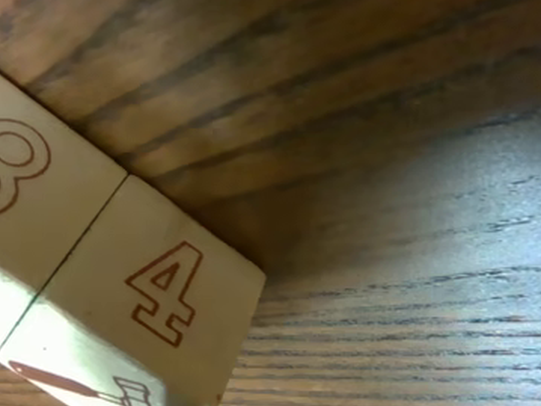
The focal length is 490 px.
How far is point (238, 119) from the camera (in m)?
0.070
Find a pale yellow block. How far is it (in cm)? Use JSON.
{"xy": [136, 322], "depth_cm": 7.4}
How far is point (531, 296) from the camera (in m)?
0.074
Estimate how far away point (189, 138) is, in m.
0.075
